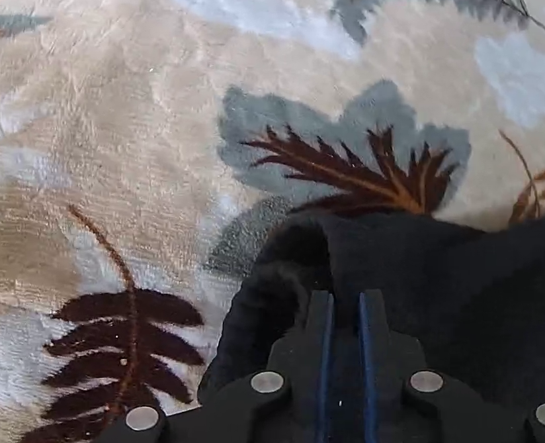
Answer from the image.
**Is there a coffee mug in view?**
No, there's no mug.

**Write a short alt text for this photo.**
Gripper reaching for black cloth on a leaf-patterned blanket

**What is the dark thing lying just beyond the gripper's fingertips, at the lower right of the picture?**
It is a piece of black fabric, possibly a garment.

**Given the leaf-patterned blanket at (165, 80) and the surface at (243, 346), return the one closer to the camera.**
That would be the surface at (243, 346).

